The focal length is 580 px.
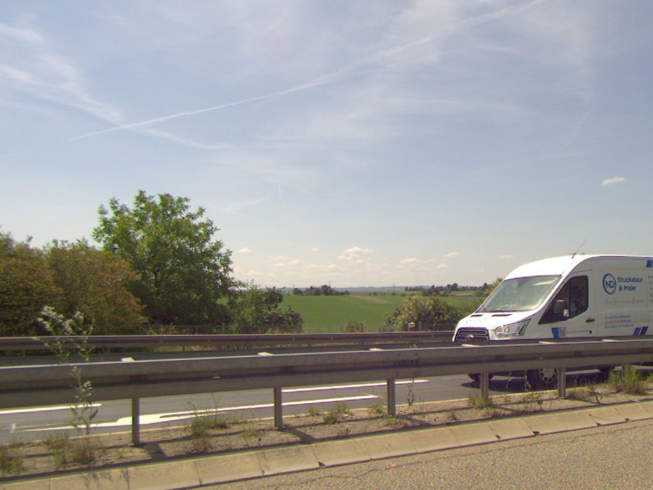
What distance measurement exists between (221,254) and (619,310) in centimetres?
2911

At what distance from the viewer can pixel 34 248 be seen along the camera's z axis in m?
18.9

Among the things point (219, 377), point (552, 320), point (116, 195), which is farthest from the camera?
point (116, 195)

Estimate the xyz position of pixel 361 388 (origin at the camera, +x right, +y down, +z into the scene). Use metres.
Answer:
(0.59, 2.30, 9.48)

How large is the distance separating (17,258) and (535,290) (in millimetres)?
14360

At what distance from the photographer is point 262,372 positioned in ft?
17.7

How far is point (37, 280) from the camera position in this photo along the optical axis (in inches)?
685

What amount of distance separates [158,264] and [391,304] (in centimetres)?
2290

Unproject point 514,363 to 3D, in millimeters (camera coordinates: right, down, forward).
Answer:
(2266, 1373, 6677)

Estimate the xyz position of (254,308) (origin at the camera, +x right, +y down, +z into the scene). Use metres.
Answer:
(-4.35, 3.79, 36.11)

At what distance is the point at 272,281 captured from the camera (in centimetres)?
5025

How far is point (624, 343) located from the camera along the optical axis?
749cm

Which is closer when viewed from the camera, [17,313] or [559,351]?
[559,351]

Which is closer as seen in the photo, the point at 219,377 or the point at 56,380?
the point at 56,380

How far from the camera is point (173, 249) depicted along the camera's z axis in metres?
33.4

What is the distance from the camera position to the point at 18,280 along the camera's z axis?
18.6 meters

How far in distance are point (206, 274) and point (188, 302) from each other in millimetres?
2327

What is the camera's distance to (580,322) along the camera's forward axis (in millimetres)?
10071

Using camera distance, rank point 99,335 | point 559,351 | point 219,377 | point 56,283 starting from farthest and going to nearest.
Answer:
point 56,283, point 99,335, point 559,351, point 219,377

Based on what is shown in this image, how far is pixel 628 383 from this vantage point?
25.1 ft

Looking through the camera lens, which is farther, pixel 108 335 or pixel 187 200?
pixel 187 200

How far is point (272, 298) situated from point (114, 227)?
19.0 meters

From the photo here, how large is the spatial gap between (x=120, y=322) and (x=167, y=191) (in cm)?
1832
